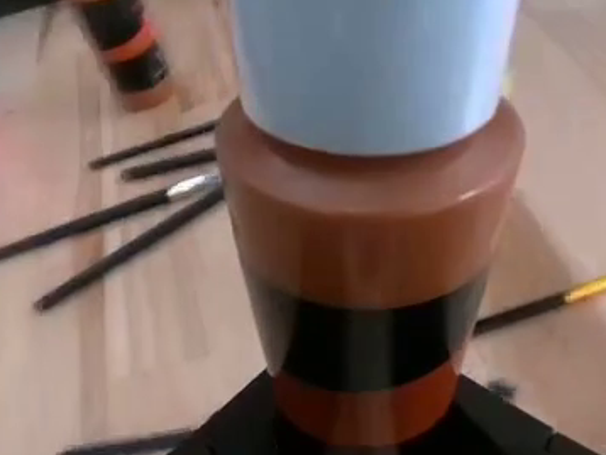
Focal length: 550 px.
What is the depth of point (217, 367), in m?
0.201
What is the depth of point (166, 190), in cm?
25.6
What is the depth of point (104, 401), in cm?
20.0
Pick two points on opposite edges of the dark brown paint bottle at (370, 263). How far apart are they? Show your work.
Physical size ≈ 2.7 cm
Edges: (237, 246), (484, 279)
Size in pixels = √((484 − 237)² + (279 − 246)²) = 249 px
